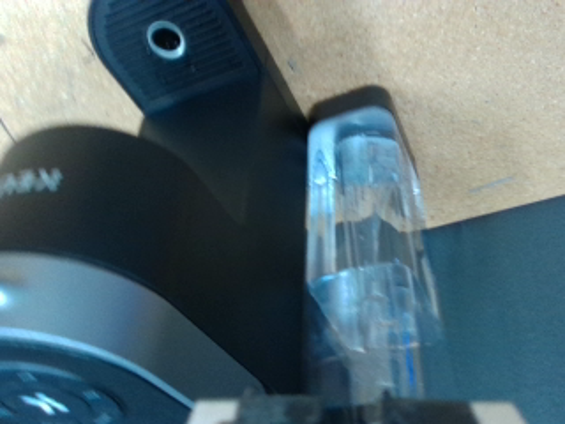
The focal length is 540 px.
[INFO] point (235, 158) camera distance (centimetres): 37.5
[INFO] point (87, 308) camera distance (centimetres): 20.6
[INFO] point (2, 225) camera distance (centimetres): 22.4
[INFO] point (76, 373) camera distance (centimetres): 21.1
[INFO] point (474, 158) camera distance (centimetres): 53.0
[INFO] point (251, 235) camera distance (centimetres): 32.6
